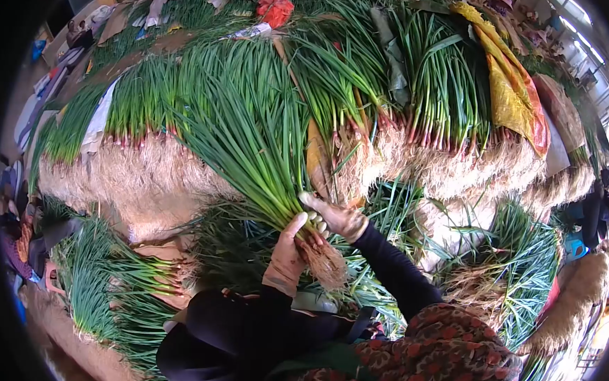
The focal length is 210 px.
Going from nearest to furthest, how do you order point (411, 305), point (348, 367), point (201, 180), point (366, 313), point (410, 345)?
1. point (410, 345)
2. point (348, 367)
3. point (411, 305)
4. point (366, 313)
5. point (201, 180)

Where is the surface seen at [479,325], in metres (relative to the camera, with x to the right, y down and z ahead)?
(0.203, 0.162, 0.149)

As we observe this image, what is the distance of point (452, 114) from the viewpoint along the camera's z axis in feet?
1.352

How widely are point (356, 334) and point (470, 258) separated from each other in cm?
52.2

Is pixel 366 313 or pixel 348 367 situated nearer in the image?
pixel 348 367

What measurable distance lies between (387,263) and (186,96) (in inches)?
27.15

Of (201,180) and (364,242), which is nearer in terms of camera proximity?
(364,242)

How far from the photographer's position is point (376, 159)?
0.507 meters

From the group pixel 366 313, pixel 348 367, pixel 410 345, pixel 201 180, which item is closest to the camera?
pixel 410 345

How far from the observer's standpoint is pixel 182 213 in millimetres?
741

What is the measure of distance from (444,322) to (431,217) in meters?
0.469

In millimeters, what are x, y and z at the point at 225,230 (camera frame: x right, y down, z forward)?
(-261, 129, 656)

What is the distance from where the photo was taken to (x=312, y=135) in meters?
0.597

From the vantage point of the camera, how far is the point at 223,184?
54.8cm

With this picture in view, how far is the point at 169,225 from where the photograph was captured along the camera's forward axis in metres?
0.769

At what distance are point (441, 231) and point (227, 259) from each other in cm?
70.1

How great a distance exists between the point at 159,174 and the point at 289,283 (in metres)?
0.512

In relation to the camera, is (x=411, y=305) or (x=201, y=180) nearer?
(x=411, y=305)

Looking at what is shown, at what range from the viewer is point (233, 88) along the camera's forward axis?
1.774 feet

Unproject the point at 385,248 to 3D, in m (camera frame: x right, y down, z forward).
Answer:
(0.152, 0.112, 0.374)

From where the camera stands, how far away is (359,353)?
0.228 metres

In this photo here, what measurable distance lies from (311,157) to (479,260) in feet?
2.233

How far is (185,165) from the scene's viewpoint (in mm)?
526
